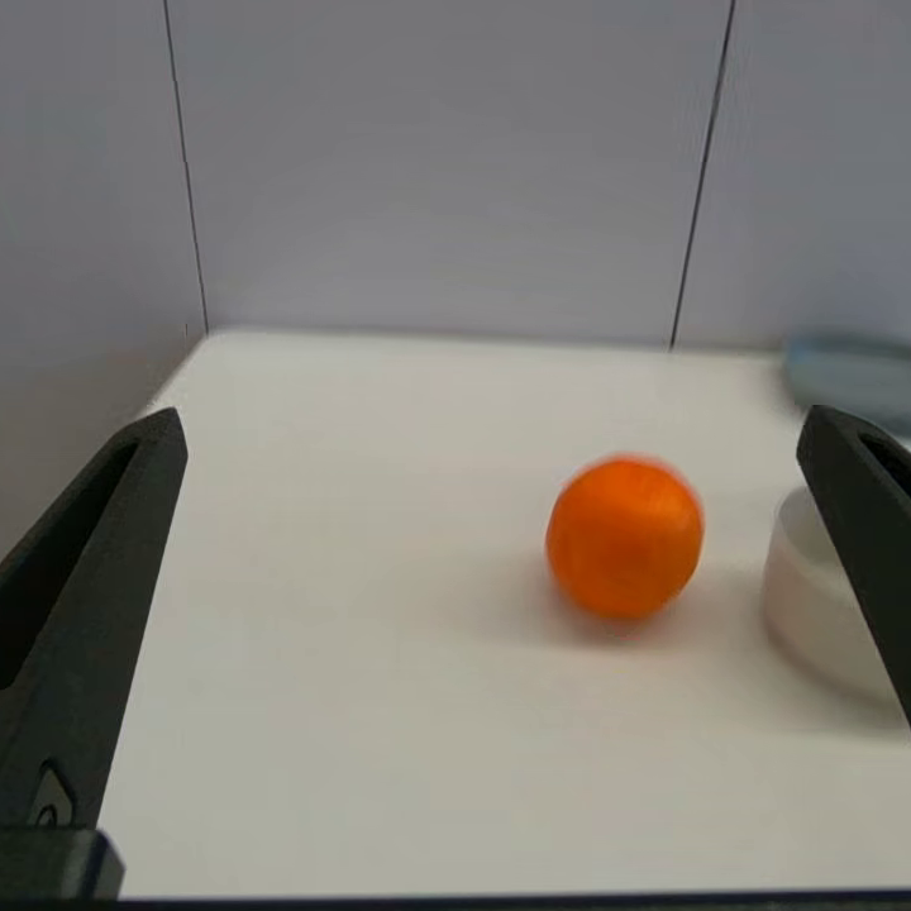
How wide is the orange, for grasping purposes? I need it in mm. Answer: 72 millimetres.
